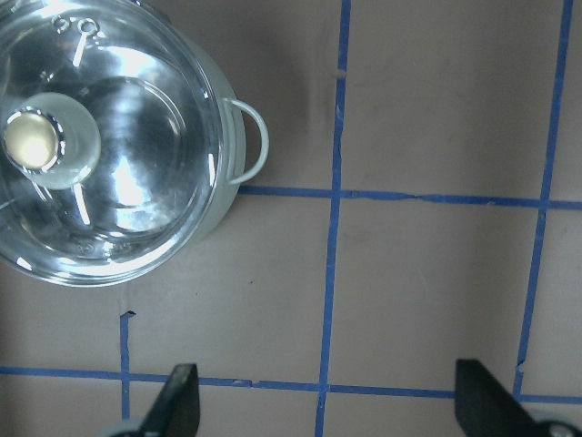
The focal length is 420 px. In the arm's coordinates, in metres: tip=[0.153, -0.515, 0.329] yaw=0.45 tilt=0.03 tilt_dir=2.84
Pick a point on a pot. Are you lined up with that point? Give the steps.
Pot: at (122, 159)
Spot straight below the gripper: (310, 242)
Offset right in the picture ≈ -0.163 m
Offset up in the picture ≈ 0.093 m
Picture right, in the arm's axes = (cos(yaw), sin(yaw)) = (cos(0.45), sin(0.45)) = (0.900, 0.435)
Picture up, in the arm's axes = (-sin(yaw), cos(yaw)) = (-0.435, 0.900)
Move = offset right × picture right + offset up × picture up = -0.163 × (0.900, 0.435) + 0.093 × (-0.435, 0.900) = (-0.187, 0.013) m
Target = tip + move = (0.153, -0.515) + (-0.187, 0.013) = (-0.034, -0.502) m
Length of the move = √((-0.187)² + 0.013²) = 0.187 m
Lined up (within 0.02 m)? 0.187 ≥ 0.02, so no
